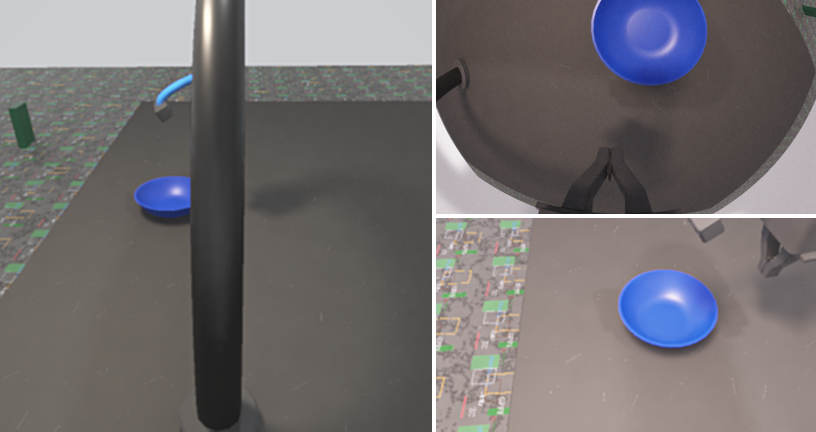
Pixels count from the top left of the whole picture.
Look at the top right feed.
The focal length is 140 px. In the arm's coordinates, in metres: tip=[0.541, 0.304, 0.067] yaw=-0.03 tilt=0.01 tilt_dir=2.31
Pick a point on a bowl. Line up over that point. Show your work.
Bowl: pixel (649, 38)
Going straight down, the gripper lands at: (616, 94)
Error right in the picture ~ 0.046 m
Error up in the picture ~ 0.095 m
Picture right, in the arm's axes = (cos(yaw), sin(yaw)) = (cos(-0.03), sin(-0.03)) = (1.000, -0.030)
Picture up, in the arm's axes = (-sin(yaw), cos(yaw)) = (0.030, 1.000)
Move = error right * picture right + error up * picture up = 0.046 * (1.000, -0.030) + 0.095 * (0.030, 1.000) = (0.049, 0.094) m
Target = tip + move = (0.541, 0.304) + (0.049, 0.094) = (0.590, 0.398) m
Distance to move = sqrt(0.049**2 + 0.094**2) = 0.106 m
Lined up to begin with (within 0.02 m)? 0.106 >= 0.02, so no
